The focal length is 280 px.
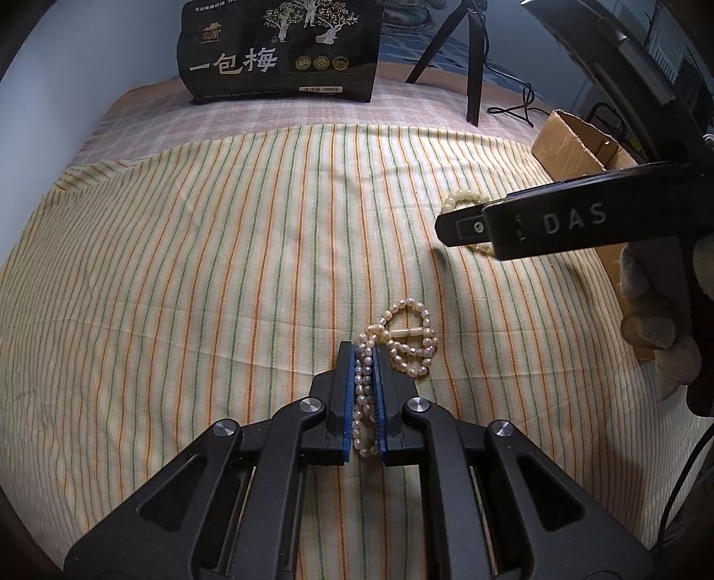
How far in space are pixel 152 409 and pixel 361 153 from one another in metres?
0.209

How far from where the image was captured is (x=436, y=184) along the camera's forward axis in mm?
182

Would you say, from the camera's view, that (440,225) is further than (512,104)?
No

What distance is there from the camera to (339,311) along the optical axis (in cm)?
12.8

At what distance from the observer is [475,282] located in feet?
0.470

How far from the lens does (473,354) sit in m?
0.122

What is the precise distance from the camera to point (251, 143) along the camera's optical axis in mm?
189

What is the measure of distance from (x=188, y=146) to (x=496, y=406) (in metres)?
0.275

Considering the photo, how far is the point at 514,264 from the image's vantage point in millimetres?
153

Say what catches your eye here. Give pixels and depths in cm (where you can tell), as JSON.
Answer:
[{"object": "striped cloth", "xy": [223, 268], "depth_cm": 13.2}, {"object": "black snack bag", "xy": [281, 49]}, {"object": "pearl bracelet", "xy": [408, 337]}]

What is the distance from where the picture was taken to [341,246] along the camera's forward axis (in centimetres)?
14.7

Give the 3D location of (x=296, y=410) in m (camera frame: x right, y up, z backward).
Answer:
(-0.018, -0.037, -0.072)

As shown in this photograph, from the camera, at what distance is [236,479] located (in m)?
0.052

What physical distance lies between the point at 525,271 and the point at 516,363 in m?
0.062

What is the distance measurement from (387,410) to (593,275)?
19.8cm

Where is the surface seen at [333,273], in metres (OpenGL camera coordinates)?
(-0.012, 0.004, -0.138)

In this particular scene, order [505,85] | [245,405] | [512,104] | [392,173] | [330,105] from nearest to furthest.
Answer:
[245,405] < [392,173] < [330,105] < [512,104] < [505,85]

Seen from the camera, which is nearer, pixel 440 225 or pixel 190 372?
pixel 190 372
